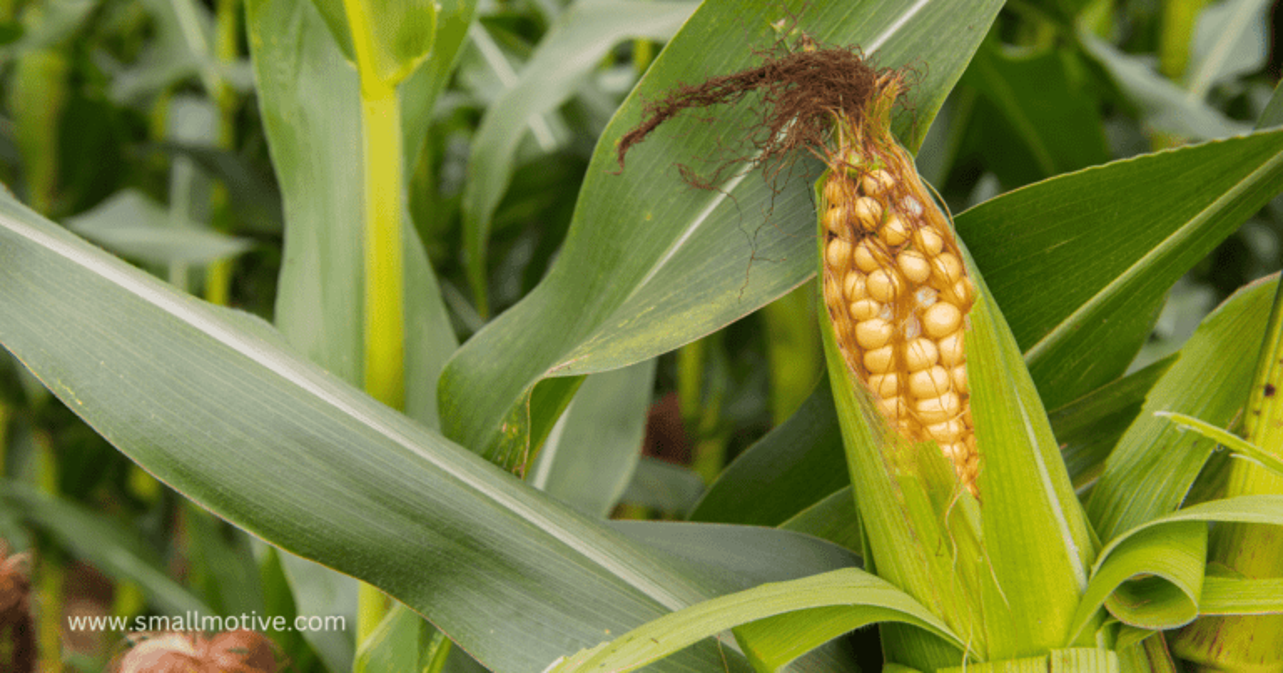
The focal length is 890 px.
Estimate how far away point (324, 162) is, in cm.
41.3
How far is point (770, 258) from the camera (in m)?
0.32
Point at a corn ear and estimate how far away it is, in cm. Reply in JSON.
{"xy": [941, 419], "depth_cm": 27.1}
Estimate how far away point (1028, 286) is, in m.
0.34
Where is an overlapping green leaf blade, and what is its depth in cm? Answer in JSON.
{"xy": [1188, 393], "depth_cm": 30.6}
